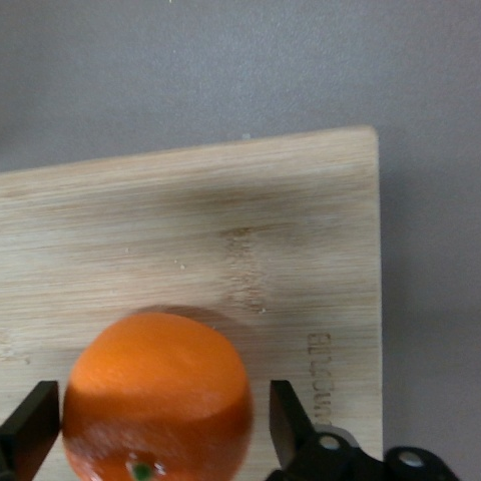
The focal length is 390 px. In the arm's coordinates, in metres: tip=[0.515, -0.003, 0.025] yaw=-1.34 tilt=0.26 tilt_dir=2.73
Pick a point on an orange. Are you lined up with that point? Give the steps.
Orange: pixel (158, 406)
Where the gripper would land: (165, 391)
Offset right in the picture ≈ 0.006 m
Offset up in the picture ≈ 0.020 m (measured parallel to the ground, though from here the point appears below the landing spot)
Picture right, in the arm's axes = (cos(yaw), sin(yaw)) = (cos(-1.34), sin(-1.34)) = (0.229, -0.973)
Picture up, in the arm's axes = (-sin(yaw), cos(yaw)) = (0.973, 0.229)
Move = offset right × picture right + offset up × picture up = 0.006 × (0.229, -0.973) + 0.020 × (0.973, 0.229) = (0.021, -0.001) m
Target = tip + move = (0.515, -0.003) + (0.021, -0.001) = (0.536, -0.004) m
Distance to move = √(0.021² + (-0.001)²) = 0.021 m
Lined up (within 0.02 m)? 0.021 ≥ 0.02, so no
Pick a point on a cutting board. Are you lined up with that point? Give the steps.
Cutting board: pixel (250, 237)
Where the gripper would land: (165, 391)
Offset right in the picture ≈ 0.034 m
Offset up in the picture ≈ 0.063 m
Picture right, in the arm's axes = (cos(yaw), sin(yaw)) = (cos(-1.34), sin(-1.34)) = (0.229, -0.973)
Picture up, in the arm's axes = (-sin(yaw), cos(yaw)) = (0.973, 0.229)
Move = offset right × picture right + offset up × picture up = 0.034 × (0.229, -0.973) + 0.063 × (0.973, 0.229) = (0.069, -0.019) m
Target = tip + move = (0.515, -0.003) + (0.069, -0.019) = (0.584, -0.022) m
Distance to move = √(0.069² + (-0.019)²) = 0.072 m
Lined up (within 0.02 m)? 0.072 ≥ 0.02, so no
